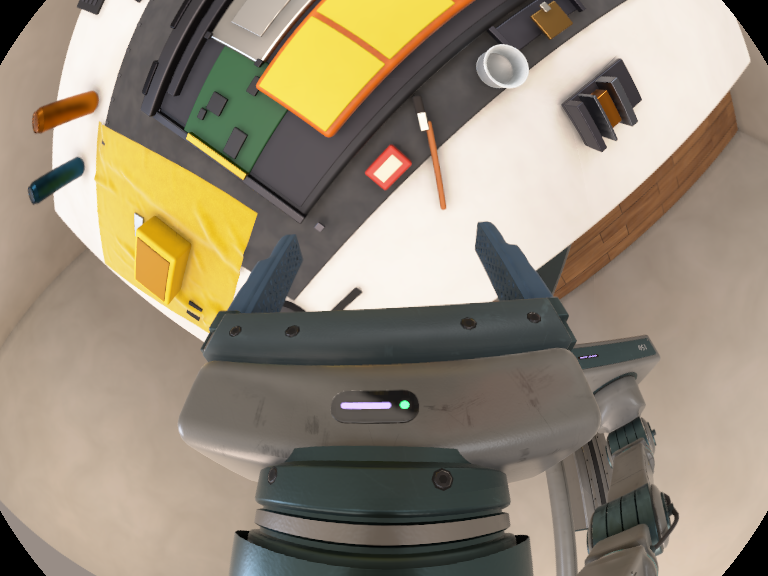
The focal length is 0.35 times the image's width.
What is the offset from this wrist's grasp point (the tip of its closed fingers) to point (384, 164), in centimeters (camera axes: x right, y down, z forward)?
(-0.1, -16.0, 22.0)

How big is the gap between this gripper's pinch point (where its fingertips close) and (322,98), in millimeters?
275

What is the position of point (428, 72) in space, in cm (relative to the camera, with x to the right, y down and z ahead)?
(6.2, -30.2, 28.6)

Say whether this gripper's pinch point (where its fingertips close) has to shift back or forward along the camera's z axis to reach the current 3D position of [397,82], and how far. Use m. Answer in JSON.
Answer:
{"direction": "forward", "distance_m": 0.136}

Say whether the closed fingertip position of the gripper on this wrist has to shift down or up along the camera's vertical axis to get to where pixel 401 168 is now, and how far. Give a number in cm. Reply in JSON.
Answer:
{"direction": "up", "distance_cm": 15.6}

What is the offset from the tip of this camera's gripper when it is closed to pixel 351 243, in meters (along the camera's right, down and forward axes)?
(-0.064, -0.056, 0.346)

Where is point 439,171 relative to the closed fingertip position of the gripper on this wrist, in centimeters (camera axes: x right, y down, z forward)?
(8.6, -15.5, 22.9)

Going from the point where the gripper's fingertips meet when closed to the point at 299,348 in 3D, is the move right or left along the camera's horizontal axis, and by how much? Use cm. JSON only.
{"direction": "left", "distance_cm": 2.5}

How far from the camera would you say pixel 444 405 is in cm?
5.2

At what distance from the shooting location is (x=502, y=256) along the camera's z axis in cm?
12.0

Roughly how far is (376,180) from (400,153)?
0.058 m

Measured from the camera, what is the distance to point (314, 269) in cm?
54.2

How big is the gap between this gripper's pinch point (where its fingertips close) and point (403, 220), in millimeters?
324

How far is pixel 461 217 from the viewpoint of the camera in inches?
17.99

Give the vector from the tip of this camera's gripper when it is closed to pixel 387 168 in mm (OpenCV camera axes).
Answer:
(4, -155, 224)

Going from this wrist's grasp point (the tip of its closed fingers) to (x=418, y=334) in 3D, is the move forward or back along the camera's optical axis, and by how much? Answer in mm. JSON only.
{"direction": "back", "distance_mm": 91}

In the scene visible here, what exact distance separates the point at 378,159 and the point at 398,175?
1.59 inches

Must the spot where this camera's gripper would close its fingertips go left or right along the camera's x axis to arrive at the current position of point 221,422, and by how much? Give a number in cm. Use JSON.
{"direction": "left", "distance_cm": 4.0}

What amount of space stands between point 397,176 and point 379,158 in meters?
0.040

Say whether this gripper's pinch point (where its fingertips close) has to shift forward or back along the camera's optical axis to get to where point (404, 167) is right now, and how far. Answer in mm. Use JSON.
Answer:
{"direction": "forward", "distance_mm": 223}
